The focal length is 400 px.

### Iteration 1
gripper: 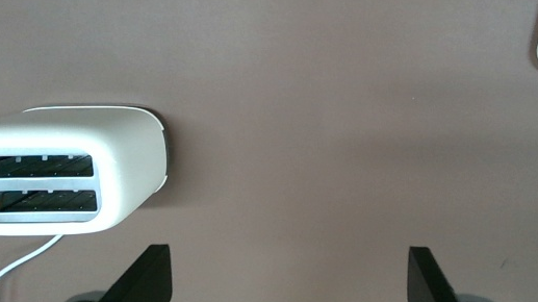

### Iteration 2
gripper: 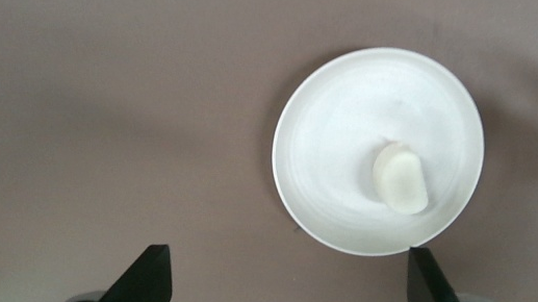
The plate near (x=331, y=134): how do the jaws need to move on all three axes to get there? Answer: 2.6 cm to the right / 2.6 cm up / 22.6 cm forward.
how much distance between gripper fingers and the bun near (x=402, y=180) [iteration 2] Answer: About 22.0 cm.
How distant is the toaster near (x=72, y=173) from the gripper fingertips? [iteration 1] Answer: About 40.5 cm.
